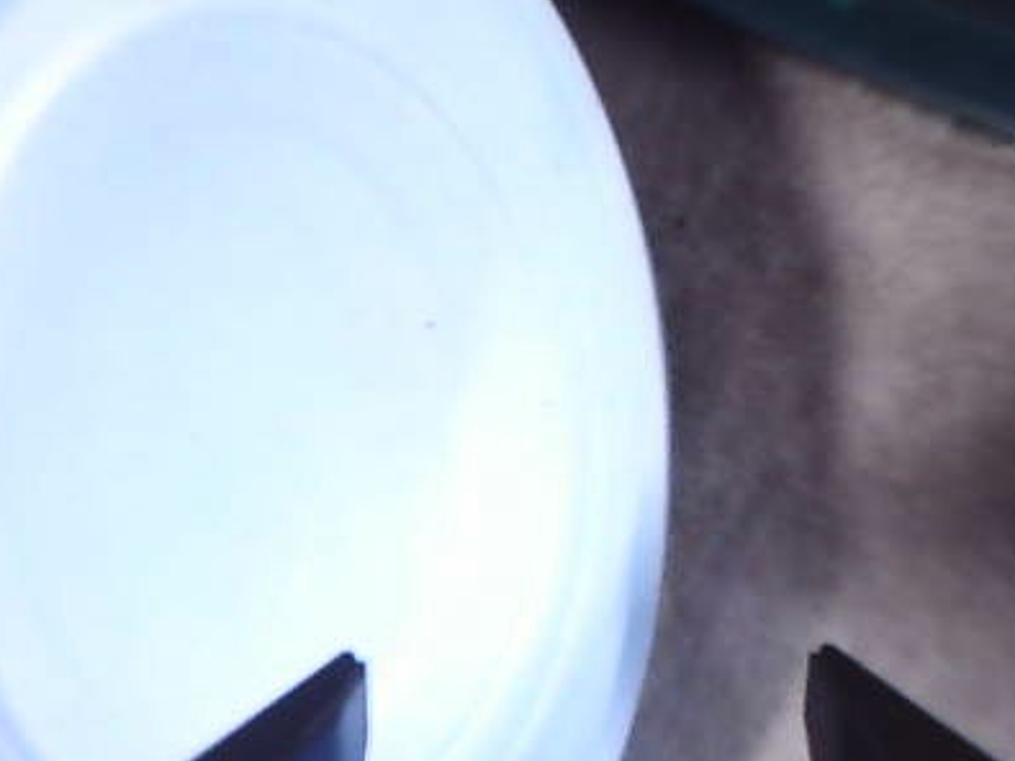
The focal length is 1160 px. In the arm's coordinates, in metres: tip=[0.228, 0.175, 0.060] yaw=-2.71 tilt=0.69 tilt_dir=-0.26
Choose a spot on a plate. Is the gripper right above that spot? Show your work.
Plate: pixel (204, 332)
Where the gripper would land: (713, 649)
Offset right in the picture ≈ -0.089 m
Offset up in the picture ≈ 0.044 m
Picture right, in the arm's axes = (cos(yaw), sin(yaw)) = (cos(-2.71), sin(-2.71)) = (-0.908, -0.418)
Picture up, in the arm's axes = (-sin(yaw), cos(yaw)) = (0.418, -0.908)
Move = offset right * picture right + offset up * picture up = -0.089 * (-0.908, -0.418) + 0.044 * (0.418, -0.908) = (0.099, -0.003) m
New position = tip + move = (0.228, 0.175) + (0.099, -0.003) = (0.327, 0.172) m
Length of the move = sqrt(0.099^2 + (-0.003)^2) = 0.099 m
Lined up (within 0.02 m)? 0.099 >= 0.02, so no
